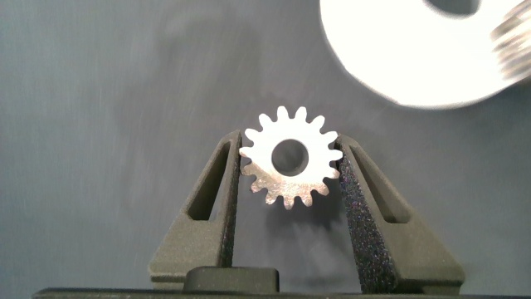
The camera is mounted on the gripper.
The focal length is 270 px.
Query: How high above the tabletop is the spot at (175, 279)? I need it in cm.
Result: Its height is 10.3 cm.
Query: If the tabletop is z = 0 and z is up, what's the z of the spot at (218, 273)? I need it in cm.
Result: It's 10.6 cm up.
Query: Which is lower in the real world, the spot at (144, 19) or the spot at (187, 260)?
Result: It's the spot at (144, 19).
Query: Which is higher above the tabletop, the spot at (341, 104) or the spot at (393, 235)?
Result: It's the spot at (393, 235).
